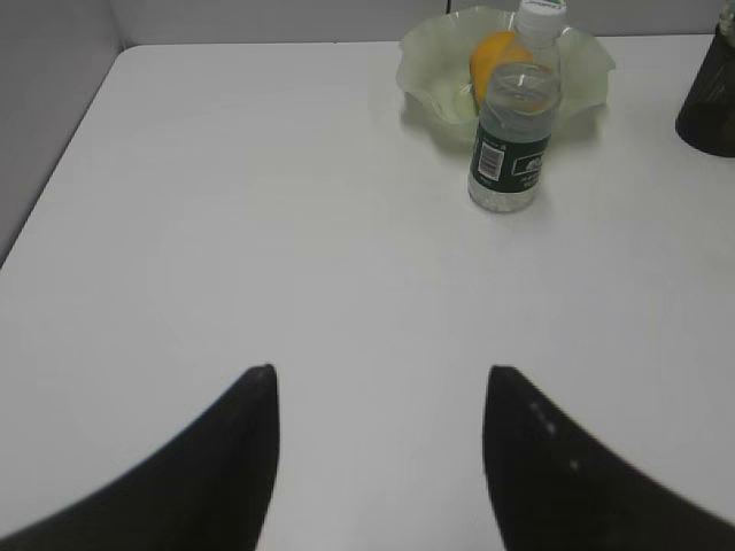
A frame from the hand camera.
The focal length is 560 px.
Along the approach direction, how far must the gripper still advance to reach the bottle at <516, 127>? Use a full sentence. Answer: In the pointing direction, the distance still to close between the jaws and the bottle at <516, 127> is 33.2 cm.
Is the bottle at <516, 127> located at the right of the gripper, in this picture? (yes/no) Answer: yes
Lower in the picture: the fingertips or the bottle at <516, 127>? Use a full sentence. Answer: The fingertips are lower in the picture.
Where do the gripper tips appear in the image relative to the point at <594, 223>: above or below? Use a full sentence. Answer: The gripper tips appear below the point at <594, 223> in the image.
